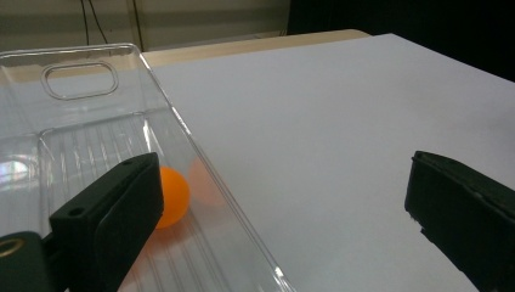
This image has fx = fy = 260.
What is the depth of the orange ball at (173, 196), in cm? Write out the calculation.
Physical size ≈ 3.5 cm
Edge pixels: (171, 224), (176, 171)
Apparent size = √((176 − 171)² + (224 − 171)²) = 53 px
Depth = focal length × physical size / apparent size = 260 × 3.5 / 53 = 17.2 cm
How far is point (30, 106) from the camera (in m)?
0.226
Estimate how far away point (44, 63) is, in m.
0.213
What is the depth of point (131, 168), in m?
0.078
